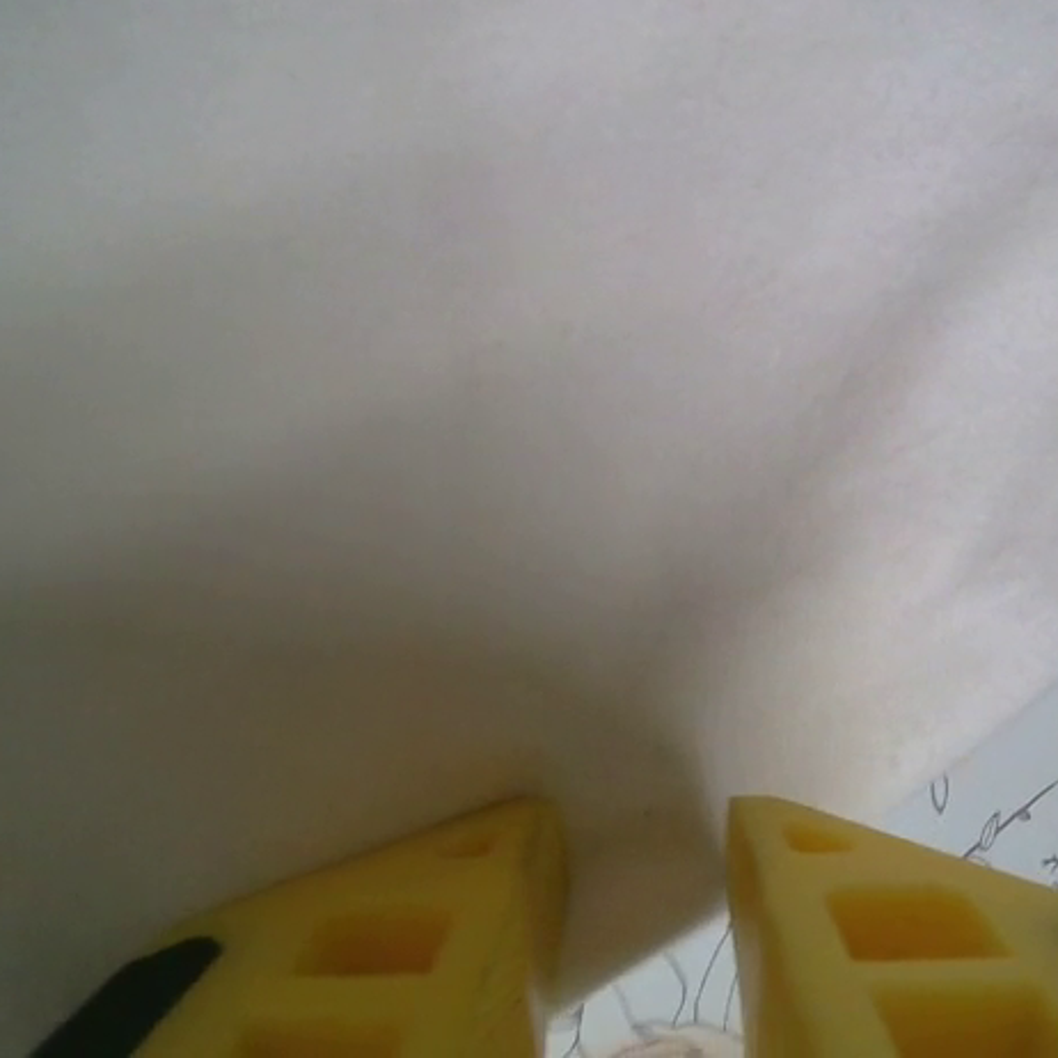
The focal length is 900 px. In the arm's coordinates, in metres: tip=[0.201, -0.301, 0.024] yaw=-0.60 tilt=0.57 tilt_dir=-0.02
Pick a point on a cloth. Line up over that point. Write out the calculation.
Cloth: pixel (640, 392)
Going straight down, the gripper lands at: (604, 801)
Error right in the picture ~ 0.005 m
Error up in the picture ~ 0.046 m
Picture right, in the arm's axes = (cos(yaw), sin(yaw)) = (cos(-0.60), sin(-0.60)) = (0.825, -0.565)
Picture up, in the arm's axes = (-sin(yaw), cos(yaw)) = (0.565, 0.825)
Move = error right * picture right + error up * picture up = 0.005 * (0.825, -0.565) + 0.046 * (0.565, 0.825) = (0.030, 0.035) m
Target = tip + move = (0.201, -0.301) + (0.030, 0.035) = (0.231, -0.266) m
Distance to move = sqrt(0.030**2 + 0.035**2) = 0.046 m
Lined up before the move (within 0.02 m)? 0.046 >= 0.02, so no
